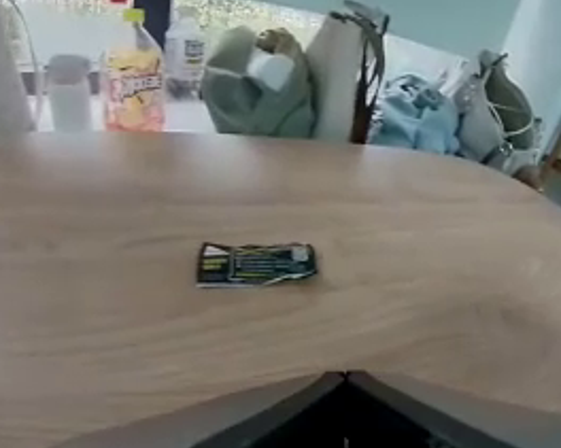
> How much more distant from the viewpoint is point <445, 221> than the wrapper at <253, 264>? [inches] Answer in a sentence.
How much farther point <445, 221> is than the wrapper at <253, 264> from the camera: 4.1 inches.
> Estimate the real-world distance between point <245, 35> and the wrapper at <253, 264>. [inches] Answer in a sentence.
The Euclidean distance from point <245, 35> to the wrapper at <253, 264> measures 20.7 inches.
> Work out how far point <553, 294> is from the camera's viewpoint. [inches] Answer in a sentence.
Judging by eye, point <553, 294> is 10.1 inches from the camera.
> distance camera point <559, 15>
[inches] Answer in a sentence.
In this image, the depth of point <559, 15> is roughly 21.4 inches.
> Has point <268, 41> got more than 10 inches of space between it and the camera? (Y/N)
Y
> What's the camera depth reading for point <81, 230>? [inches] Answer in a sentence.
The distance between the lens and point <81, 230> is 9.6 inches.
